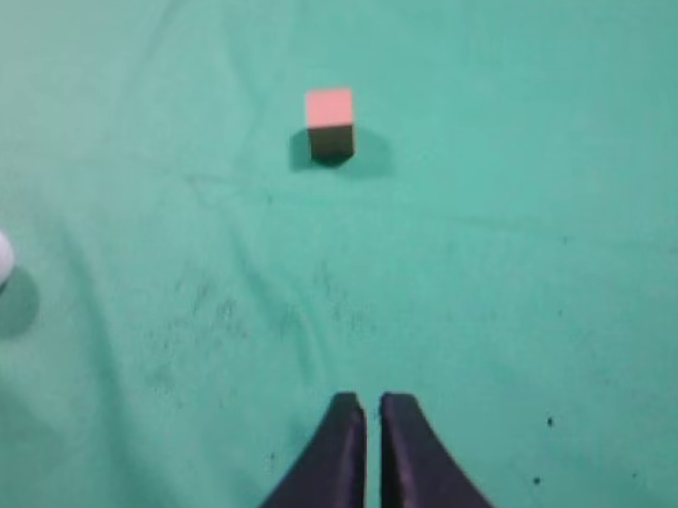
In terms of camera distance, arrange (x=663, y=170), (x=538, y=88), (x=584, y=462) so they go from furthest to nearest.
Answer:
(x=538, y=88) > (x=663, y=170) > (x=584, y=462)

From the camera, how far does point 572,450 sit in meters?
0.337

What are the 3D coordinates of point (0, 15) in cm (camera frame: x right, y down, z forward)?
(-27.9, -19.8, 57.2)

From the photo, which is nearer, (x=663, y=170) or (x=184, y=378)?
(x=184, y=378)

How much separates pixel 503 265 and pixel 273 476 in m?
0.180

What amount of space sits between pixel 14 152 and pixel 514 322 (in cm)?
36.4

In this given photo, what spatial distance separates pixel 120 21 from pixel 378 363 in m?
0.366

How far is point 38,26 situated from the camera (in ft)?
1.836

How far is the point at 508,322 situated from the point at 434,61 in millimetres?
220

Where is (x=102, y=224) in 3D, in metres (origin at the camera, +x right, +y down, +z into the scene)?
(-0.153, -0.019, 0.443)

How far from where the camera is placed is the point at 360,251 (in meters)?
0.414

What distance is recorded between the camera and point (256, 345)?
38.5 centimetres

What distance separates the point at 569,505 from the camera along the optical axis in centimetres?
32.2

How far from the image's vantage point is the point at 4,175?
47.5 cm

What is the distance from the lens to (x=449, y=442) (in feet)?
1.133

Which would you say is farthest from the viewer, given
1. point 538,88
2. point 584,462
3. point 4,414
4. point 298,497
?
point 538,88

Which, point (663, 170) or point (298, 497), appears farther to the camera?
point (663, 170)

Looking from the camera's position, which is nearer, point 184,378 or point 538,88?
point 184,378

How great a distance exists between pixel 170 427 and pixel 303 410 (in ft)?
0.233

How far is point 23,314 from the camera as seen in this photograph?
0.412 m

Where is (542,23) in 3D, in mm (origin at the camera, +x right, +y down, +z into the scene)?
(157, -178, 510)

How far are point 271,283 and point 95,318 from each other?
104 millimetres

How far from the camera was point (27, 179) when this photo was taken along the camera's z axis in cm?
47.2
